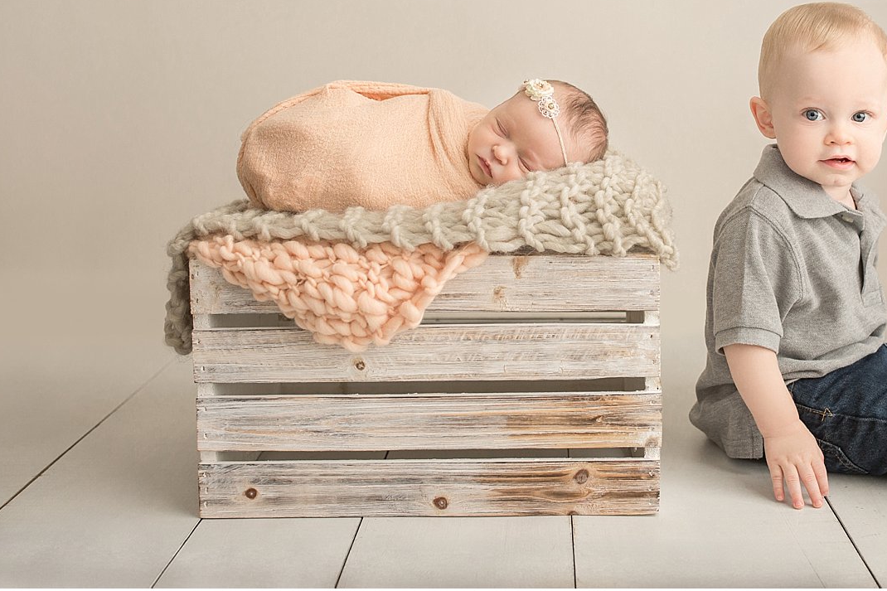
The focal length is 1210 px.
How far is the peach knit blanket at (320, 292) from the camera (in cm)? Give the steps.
Opposite edges: (189, 246), (487, 255)
Actual size ≈ 36.6 cm
Size in pixels = √((487 − 189)² + (255 − 246)²) = 298 px
Depth = focal length × actual size ÷ size in pixels = 1210 × 36.6 ÷ 298 = 148.6 cm
